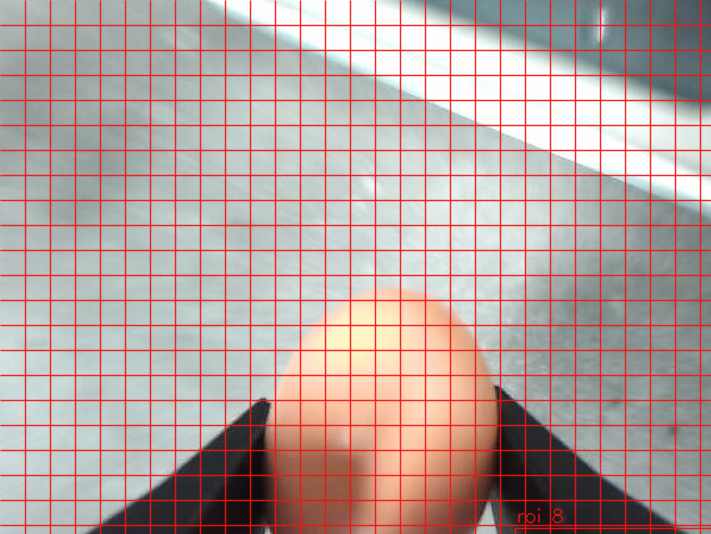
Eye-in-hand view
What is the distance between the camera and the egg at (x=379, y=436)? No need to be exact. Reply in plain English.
That's 9 cm.
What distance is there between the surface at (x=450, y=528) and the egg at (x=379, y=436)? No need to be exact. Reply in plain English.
About 2 cm.
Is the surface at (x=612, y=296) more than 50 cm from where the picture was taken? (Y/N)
N
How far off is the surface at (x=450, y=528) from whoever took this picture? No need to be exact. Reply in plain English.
9 cm or so.
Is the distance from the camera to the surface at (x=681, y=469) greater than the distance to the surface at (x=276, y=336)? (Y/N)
N
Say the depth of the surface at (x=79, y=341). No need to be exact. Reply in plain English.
Looks like 30 cm.
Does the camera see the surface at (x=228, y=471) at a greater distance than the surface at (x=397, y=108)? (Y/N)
N
